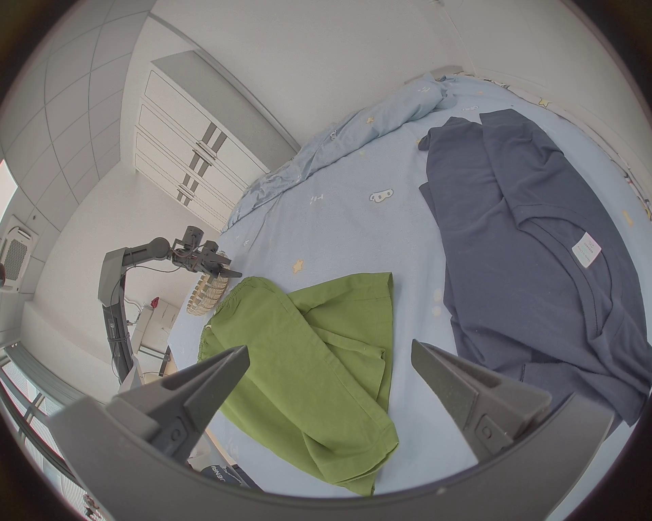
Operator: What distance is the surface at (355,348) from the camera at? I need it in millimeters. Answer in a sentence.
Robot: I'd say 194mm.
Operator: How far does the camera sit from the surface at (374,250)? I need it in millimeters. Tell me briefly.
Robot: 275mm, roughly.
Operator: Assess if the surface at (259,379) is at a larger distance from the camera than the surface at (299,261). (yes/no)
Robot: No
